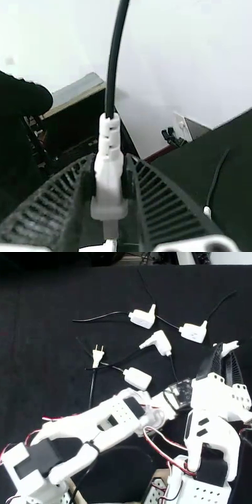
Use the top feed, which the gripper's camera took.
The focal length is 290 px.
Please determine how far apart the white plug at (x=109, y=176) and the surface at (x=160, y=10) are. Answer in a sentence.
The direct distance between the white plug at (x=109, y=176) and the surface at (x=160, y=10) works out to 97.8 cm.
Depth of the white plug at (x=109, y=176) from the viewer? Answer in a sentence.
The z-distance from the camera to the white plug at (x=109, y=176) is 12.0 cm.
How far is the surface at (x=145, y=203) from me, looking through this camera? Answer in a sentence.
In this image, the depth of the surface at (x=145, y=203) is roughly 9.5 cm.
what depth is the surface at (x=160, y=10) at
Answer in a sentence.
The z-distance from the camera to the surface at (x=160, y=10) is 99.2 cm.
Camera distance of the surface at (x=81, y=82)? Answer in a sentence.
The surface at (x=81, y=82) sits 149.4 cm from the camera.
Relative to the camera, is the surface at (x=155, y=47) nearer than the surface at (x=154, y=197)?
No.
